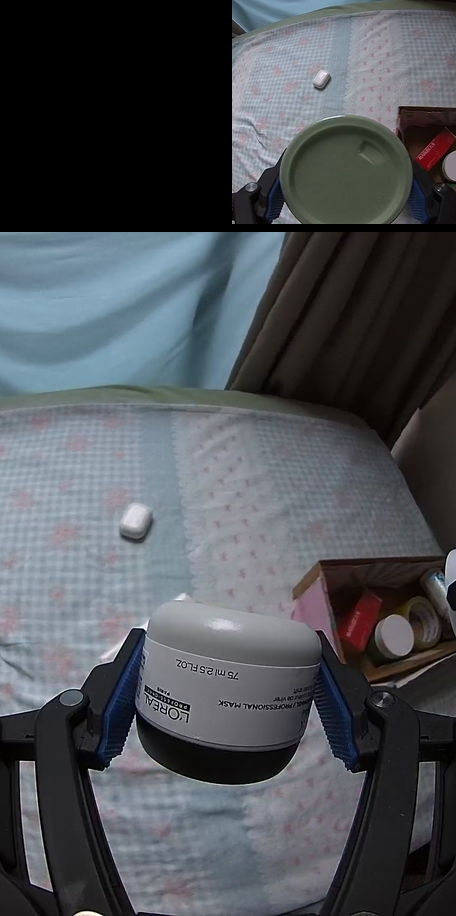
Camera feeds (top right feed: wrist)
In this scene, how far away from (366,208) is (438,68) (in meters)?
0.482

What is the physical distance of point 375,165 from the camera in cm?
8.2

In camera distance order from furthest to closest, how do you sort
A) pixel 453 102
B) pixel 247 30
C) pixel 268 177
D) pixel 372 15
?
pixel 247 30, pixel 372 15, pixel 453 102, pixel 268 177

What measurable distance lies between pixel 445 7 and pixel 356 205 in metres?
0.753

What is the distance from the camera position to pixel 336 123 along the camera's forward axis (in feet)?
0.276

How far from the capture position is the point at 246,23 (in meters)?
1.025

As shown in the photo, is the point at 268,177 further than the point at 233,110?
No

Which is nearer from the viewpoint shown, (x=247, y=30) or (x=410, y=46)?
(x=410, y=46)

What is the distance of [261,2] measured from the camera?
0.863 metres

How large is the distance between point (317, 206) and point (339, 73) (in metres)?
0.486

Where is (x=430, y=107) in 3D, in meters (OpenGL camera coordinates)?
(0.173, 0.007, -0.323)

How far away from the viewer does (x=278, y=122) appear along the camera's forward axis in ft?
1.745

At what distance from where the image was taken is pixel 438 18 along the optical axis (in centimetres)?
50.7

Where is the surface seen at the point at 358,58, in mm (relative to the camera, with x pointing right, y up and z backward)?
(46, 168, -537)

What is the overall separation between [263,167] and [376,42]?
542 mm

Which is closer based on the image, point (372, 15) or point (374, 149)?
point (374, 149)

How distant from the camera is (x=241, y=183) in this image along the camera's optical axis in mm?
480

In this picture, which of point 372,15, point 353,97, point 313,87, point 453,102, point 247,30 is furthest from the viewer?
point 247,30

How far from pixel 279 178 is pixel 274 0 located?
1132 millimetres

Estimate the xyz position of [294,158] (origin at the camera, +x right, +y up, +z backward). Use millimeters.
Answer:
(-24, -23, -83)

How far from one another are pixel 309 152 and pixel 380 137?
0.117 ft

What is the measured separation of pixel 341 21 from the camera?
0.623m

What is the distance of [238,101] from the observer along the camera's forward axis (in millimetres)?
624
